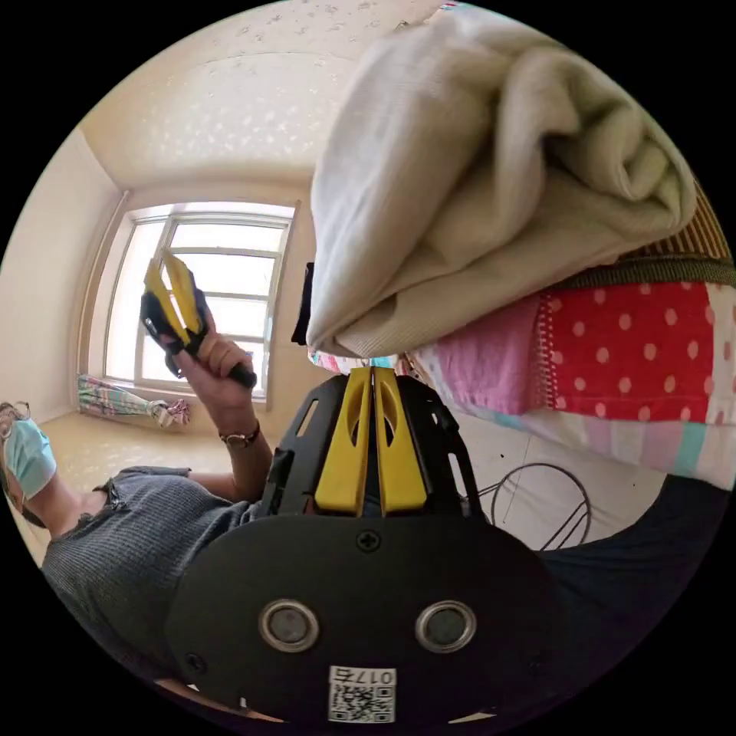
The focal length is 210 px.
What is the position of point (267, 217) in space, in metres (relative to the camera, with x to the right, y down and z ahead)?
(-0.996, -1.563, 1.647)

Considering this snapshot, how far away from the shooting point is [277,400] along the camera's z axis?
1.783m

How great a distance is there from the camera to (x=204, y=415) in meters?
1.559

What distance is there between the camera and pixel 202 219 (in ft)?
4.787

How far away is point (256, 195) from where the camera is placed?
1.447 metres

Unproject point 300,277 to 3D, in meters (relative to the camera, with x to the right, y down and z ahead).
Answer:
(-0.570, -0.830, 1.667)

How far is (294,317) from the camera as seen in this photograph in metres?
1.704

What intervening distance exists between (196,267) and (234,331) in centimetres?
81.5

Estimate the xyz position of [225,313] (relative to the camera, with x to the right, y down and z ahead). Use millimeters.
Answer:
(-1336, -577, 1704)

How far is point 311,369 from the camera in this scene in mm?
1805

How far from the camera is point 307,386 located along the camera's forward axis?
71.76 inches

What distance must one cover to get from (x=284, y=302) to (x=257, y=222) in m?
0.990

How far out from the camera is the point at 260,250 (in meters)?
1.729

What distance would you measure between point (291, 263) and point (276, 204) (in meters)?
0.666

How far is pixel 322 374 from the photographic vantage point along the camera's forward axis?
6.012 feet
